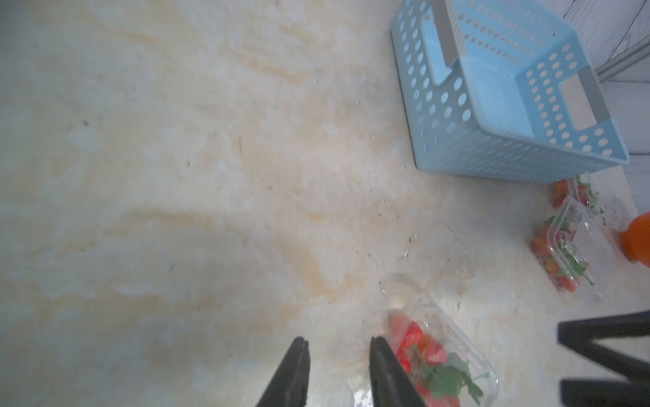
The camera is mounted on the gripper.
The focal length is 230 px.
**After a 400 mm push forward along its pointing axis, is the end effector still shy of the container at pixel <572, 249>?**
no

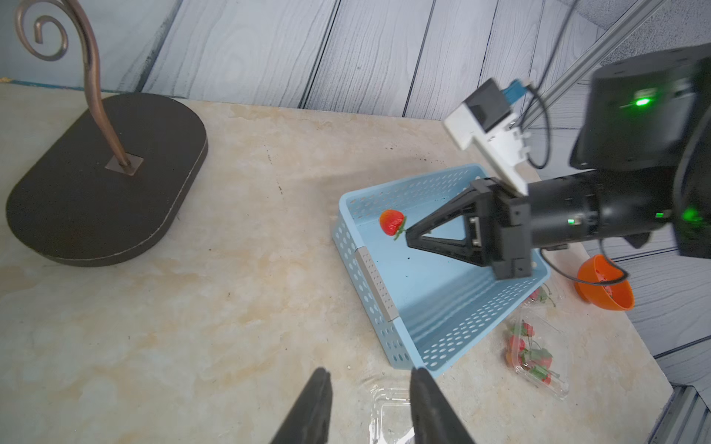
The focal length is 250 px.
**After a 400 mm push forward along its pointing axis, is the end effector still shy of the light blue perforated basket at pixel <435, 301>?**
no

